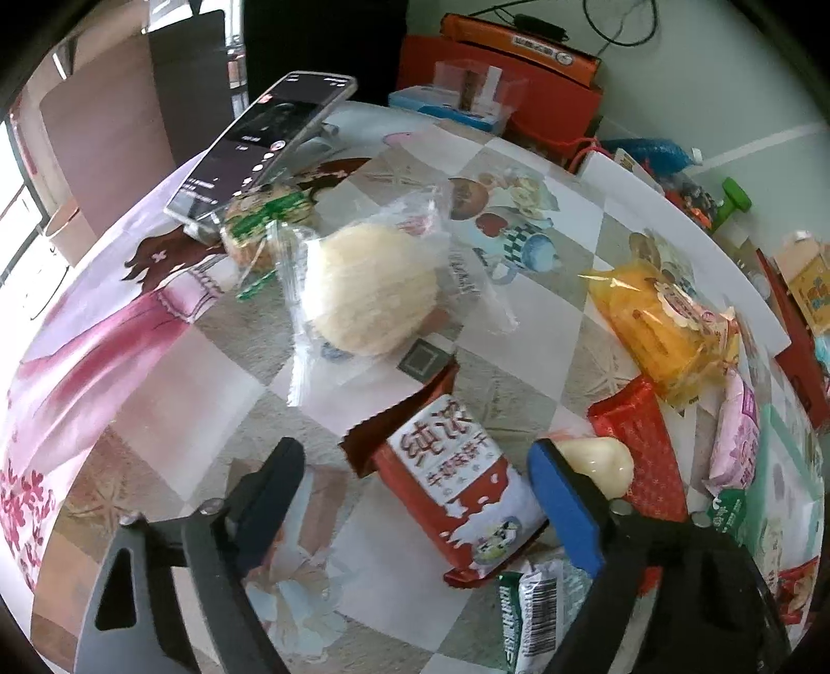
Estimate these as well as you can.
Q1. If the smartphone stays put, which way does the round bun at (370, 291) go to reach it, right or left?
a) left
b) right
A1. a)

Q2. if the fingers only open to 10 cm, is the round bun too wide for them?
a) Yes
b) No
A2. b)

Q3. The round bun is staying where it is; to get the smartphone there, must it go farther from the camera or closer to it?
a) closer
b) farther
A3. a)

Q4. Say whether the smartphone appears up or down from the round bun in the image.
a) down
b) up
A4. b)

